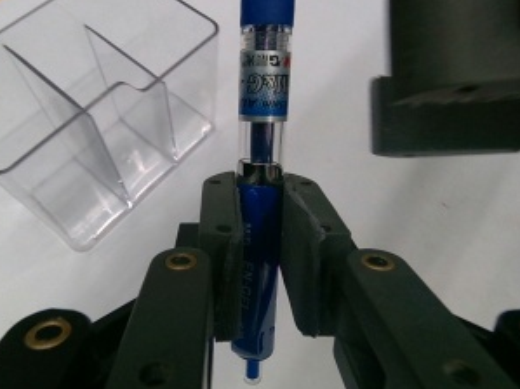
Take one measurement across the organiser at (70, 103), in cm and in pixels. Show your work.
Real size ≈ 11.3 cm
Opposite edges: (21, 18), (169, 170)
Size in the image = √((169 − 21)² + (170 − 18)²) = 212 px
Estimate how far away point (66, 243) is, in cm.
22.7
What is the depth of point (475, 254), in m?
0.24
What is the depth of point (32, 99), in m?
0.20
